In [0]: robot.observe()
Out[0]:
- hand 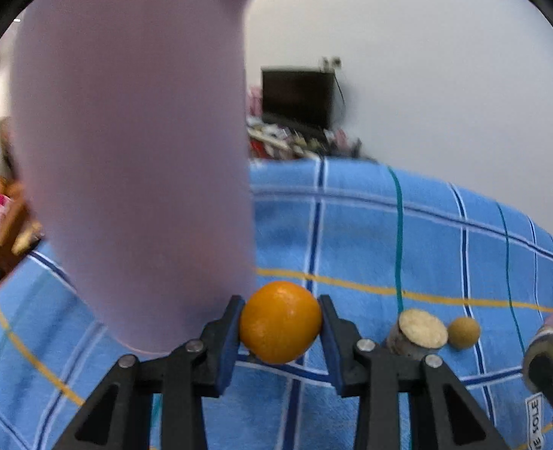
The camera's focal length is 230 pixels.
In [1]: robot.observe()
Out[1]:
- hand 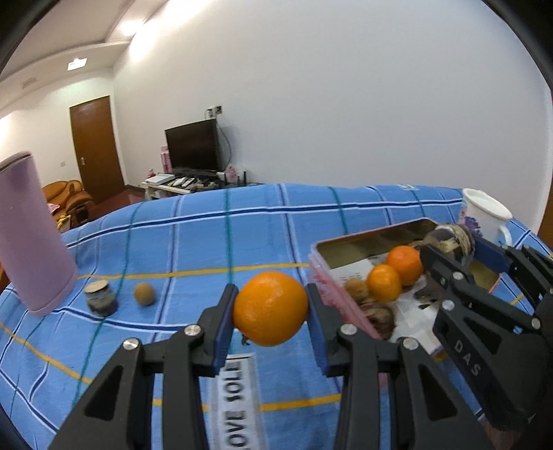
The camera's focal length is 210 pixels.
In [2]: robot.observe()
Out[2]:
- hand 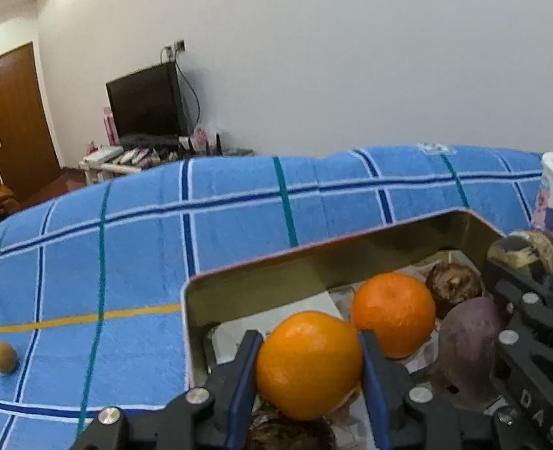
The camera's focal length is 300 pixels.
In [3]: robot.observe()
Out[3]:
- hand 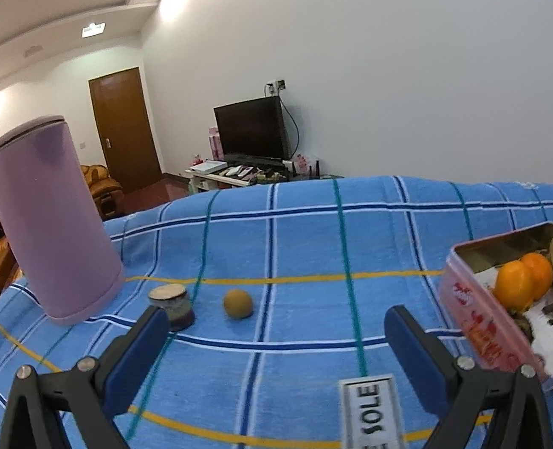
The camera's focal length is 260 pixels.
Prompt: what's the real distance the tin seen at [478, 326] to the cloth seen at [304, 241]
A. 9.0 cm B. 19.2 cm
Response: B. 19.2 cm

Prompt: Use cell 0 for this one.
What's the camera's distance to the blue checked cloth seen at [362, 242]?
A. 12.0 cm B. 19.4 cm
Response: B. 19.4 cm

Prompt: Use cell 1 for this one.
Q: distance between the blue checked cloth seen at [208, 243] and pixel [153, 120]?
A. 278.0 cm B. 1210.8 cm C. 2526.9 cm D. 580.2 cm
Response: A. 278.0 cm

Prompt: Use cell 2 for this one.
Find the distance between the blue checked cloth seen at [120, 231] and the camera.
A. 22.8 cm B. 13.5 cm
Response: A. 22.8 cm

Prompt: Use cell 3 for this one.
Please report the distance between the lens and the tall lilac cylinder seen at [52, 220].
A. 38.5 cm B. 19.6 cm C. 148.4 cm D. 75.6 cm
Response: B. 19.6 cm

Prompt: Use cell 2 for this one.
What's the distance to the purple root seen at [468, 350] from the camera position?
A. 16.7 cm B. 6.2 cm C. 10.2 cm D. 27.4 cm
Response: C. 10.2 cm

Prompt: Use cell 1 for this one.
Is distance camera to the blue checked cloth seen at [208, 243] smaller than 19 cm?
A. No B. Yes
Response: A. No

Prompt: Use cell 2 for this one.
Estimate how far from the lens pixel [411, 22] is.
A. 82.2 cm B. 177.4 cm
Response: A. 82.2 cm

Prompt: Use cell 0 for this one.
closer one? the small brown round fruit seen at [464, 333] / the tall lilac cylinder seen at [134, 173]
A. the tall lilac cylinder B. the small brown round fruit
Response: A. the tall lilac cylinder

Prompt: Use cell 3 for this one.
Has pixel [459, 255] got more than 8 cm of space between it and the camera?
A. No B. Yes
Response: B. Yes

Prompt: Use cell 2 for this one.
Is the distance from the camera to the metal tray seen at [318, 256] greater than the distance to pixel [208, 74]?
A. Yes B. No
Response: B. No

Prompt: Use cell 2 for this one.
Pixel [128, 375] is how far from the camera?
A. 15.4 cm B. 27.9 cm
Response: A. 15.4 cm

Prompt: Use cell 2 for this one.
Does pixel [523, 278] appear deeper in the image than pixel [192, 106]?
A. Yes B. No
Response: B. No

